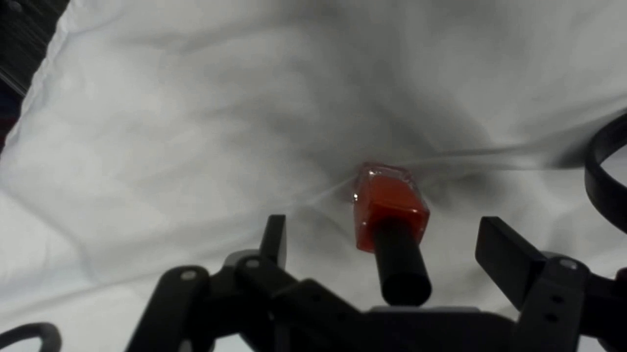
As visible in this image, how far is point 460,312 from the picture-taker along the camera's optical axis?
3.79 inches

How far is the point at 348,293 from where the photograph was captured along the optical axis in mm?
219

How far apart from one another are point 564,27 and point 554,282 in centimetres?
12.3

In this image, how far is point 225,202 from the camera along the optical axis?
0.204 meters

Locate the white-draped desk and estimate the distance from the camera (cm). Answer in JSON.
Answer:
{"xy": [166, 142], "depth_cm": 19.3}

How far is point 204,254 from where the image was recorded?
0.712 feet

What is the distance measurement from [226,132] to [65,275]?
14.7 centimetres

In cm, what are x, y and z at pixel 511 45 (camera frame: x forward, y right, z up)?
(16.5, 9.0, 6.1)

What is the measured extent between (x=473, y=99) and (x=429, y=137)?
27 millimetres

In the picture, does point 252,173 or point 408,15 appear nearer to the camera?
point 408,15

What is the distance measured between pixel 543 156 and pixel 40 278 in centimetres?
30.6

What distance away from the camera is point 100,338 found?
24.8 centimetres

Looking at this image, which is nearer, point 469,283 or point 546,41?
point 546,41

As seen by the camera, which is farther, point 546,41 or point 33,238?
point 33,238

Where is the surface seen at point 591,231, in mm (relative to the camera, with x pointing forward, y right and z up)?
(191, 146, -28)

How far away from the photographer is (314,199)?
20.0 cm

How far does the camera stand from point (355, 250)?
0.209m

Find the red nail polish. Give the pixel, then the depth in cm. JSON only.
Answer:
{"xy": [390, 203], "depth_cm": 15.6}

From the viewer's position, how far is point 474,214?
0.195 metres
